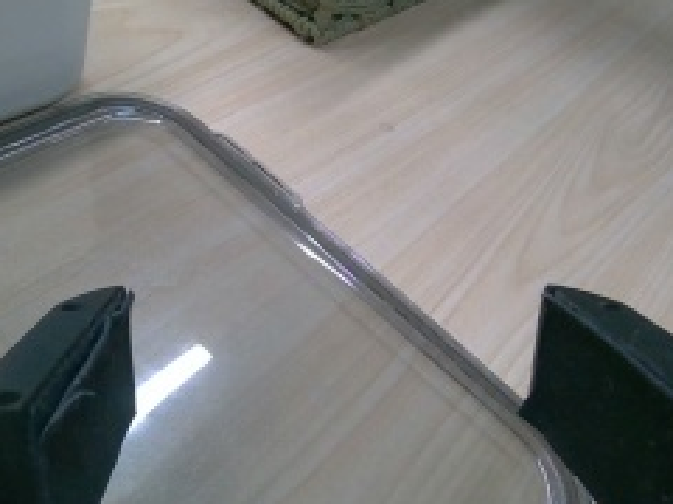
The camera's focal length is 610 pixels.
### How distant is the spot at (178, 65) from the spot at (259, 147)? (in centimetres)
5.0 cm

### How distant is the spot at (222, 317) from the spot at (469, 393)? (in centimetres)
7.6 cm

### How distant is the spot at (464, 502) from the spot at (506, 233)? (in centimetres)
11.2 cm

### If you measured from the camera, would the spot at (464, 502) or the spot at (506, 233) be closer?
the spot at (464, 502)

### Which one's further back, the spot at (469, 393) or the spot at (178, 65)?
the spot at (178, 65)

